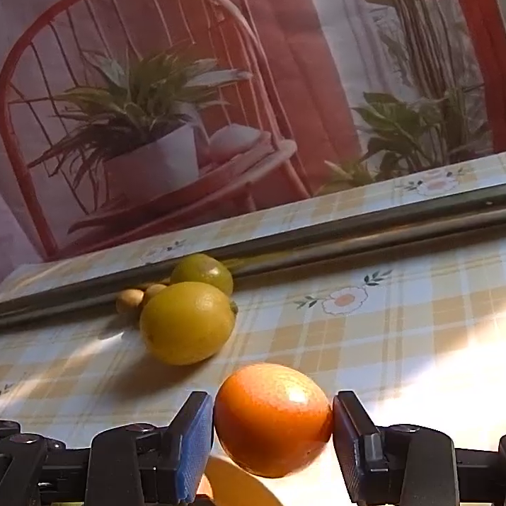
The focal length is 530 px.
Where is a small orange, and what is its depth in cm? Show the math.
Pixel: (271, 412)
Edge pixels: (237, 463), (303, 374)
Span in pixels = √((303 - 237)² + (463 - 374)²) = 111 px
Actual span ≈ 2.9 cm
Depth = focal length · actual span / span in pixels = 530 · 2.9 / 111 = 13.8 cm
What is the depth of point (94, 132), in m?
0.71
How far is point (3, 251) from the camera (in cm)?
72.8
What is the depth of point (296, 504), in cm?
23.1
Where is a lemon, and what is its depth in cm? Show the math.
Pixel: (189, 320)
Edge pixels: (145, 343), (230, 301)
Span in pixels = √((230 - 145)² + (343 - 301)²) = 95 px
Actual span ≈ 6.2 cm
Depth = focal length · actual span / span in pixels = 530 · 6.2 / 95 = 34.6 cm
